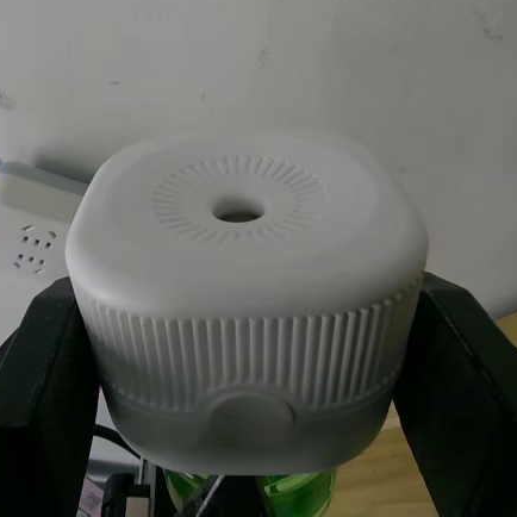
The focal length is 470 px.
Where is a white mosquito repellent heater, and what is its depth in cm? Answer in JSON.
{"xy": [247, 266], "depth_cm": 6.5}
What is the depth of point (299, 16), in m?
0.194
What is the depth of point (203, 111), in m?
0.240
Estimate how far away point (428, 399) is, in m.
0.074
